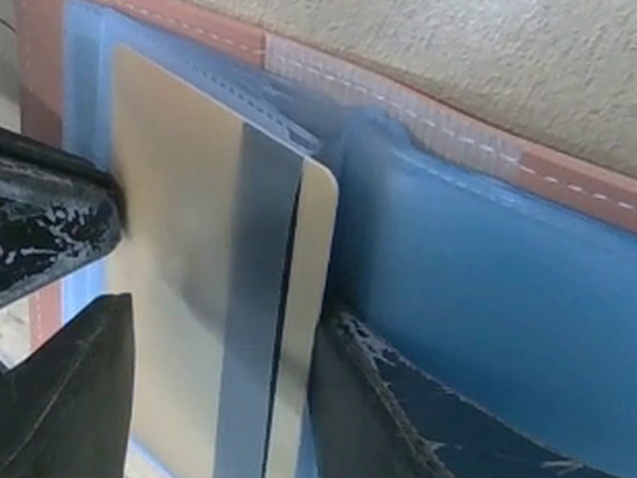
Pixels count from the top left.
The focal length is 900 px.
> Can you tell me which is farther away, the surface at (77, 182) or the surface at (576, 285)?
The surface at (77, 182), by depth.
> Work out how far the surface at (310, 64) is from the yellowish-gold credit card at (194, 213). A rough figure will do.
3 centimetres
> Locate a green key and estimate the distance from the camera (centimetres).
This image doesn't seem to have a green key in it.
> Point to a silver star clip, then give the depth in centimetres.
No silver star clip in view, so I can't say.
